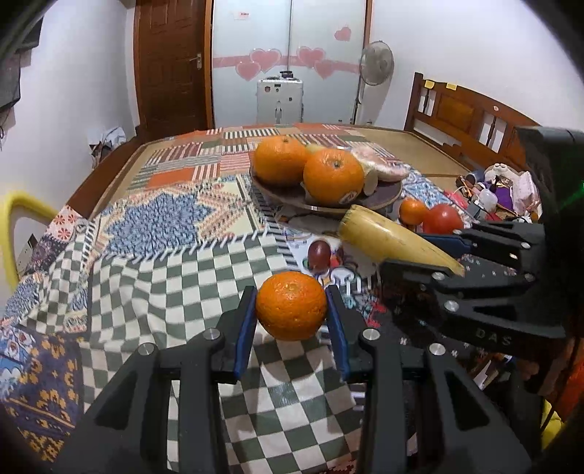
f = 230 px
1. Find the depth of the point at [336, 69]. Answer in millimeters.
1730
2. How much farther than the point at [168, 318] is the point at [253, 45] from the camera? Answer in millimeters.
1291
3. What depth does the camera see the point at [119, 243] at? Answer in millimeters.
189
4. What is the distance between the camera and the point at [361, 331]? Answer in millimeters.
77
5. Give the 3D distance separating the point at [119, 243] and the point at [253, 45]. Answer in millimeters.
2100
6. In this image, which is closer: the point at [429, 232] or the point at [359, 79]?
point at [429, 232]
